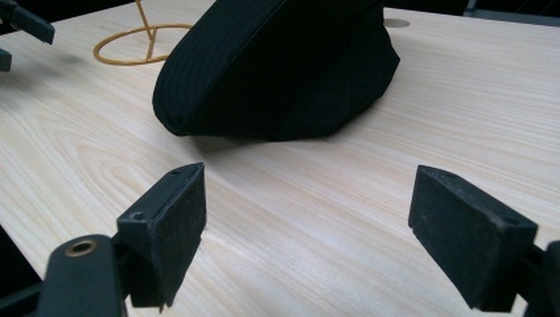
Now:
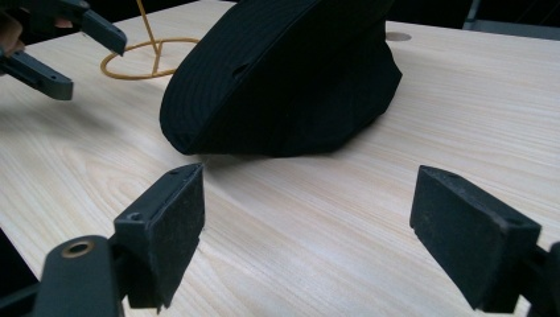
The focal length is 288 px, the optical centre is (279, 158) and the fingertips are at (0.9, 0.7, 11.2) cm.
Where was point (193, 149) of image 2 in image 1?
[186, 131]
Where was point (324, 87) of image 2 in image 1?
[320, 70]
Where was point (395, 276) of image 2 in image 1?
[390, 257]
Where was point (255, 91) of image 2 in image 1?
[249, 71]
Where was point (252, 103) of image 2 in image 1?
[246, 84]
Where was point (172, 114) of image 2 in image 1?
[165, 97]
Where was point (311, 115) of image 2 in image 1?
[306, 98]
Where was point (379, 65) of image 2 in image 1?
[376, 50]
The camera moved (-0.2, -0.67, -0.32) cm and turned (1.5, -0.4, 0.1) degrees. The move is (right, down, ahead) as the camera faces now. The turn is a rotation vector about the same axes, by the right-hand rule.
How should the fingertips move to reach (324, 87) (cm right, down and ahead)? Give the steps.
Match in image 1: (320, 70)
Lens distortion: small
Corrected for the turn = (320, 70) rotated by (-1.5, 0.4, -0.1) degrees = (322, 78)
Disparity in y = 78 - 87 = -9 px, too small to triangulate
Depth ~ 23.1 cm
Right of the camera = (x - centre x) * depth / focal length = (324 - 279) * 23.1 / 288 = 3.6 cm
Down from the camera = (y - centre y) * depth / focal length = (87 - 158) * 23.1 / 288 = -5.7 cm
From the fingertips = (right, down, depth) - fingertips = (3.6, -5.7, 23.1) - (0.9, 0.7, 11.2) = (2.7, -6.4, 11.9) cm
Between the fingers? no
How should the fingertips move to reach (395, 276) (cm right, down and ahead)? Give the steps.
Match in image 1: (390, 257)
Lens distortion: small
Corrected for the turn = (390, 257) rotated by (-1.5, 0.4, -0.1) degrees = (394, 266)
Disparity in y = 266 - 276 = -10 px
Pixels from centre = 266 - 158 = 108 px
Depth = (focal length * move down - pixels from centre * move ahead) / disparity = (288 * (-0.67) - 108 * (-0.32)) / (-10) = (-192.96 - (-34.56)) / (-10) = -158.4 / (-10) = 15.8 cm
Right of the camera = (x - centre x) * depth / focal length = (395 - 279) * 15.8 / 288 = 6.4 cm
Down from the camera = (y - centre y) * depth / focal length = (276 - 158) * 15.8 / 288 = 6.5 cm
From the fingertips = (right, down, depth) - fingertips = (6.4, 6.5, 15.8) - (0.9, 0.7, 11.2) = (5.5, 5.8, 4.6) cm
Between the fingers? no
